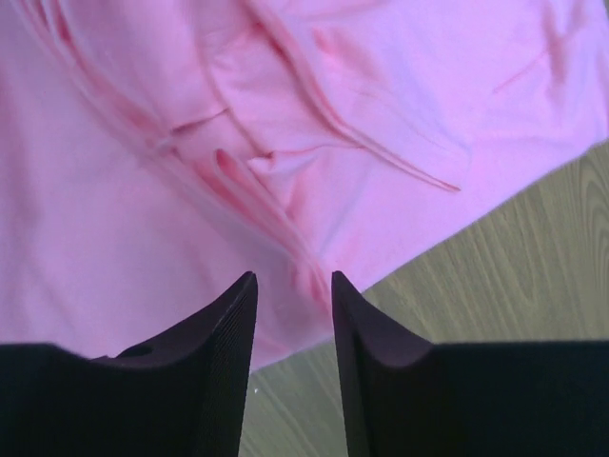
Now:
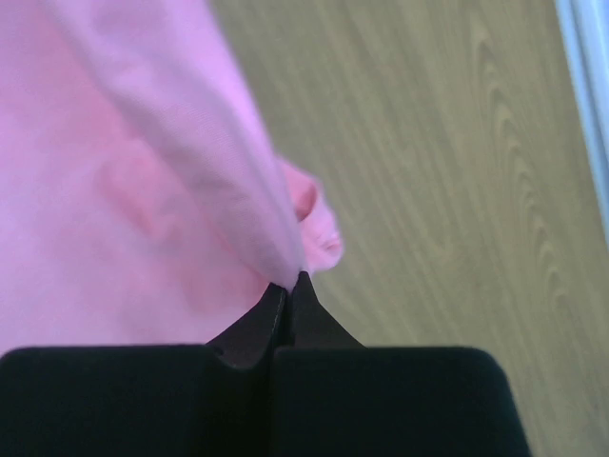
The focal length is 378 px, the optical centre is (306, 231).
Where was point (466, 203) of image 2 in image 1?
[553, 257]
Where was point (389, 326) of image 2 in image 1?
hidden
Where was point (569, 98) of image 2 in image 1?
out of view
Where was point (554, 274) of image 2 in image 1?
out of view
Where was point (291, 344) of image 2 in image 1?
on the gripper
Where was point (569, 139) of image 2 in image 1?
out of view
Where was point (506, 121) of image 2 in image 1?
[591, 182]
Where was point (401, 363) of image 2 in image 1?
on the gripper
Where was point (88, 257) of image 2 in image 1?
hidden
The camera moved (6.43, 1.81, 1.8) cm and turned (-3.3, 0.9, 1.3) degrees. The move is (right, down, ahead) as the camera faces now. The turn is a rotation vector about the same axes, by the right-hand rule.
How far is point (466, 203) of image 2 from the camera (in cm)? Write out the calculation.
Same point in image 1: (553, 257)
Lens distortion: small
Without the rotation = (553, 257) rotated by (3.3, -0.9, -1.3) degrees = (544, 230)
Shift in x = 544 - 466 = 78 px
Pixels from centre = 544 - 306 = 238 px
Depth = (focal length * move right - pixels from centre * move ahead) / shift = (378 * 6.43 - 238 * 1.8) / 78 = (2430.54 - 428.4) / 78 = 2002.14 / 78 = 25.7 cm
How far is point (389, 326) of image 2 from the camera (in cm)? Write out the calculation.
Same point in image 1: hidden, so can't triangulate
Depth by eye ≈ 24.9 cm
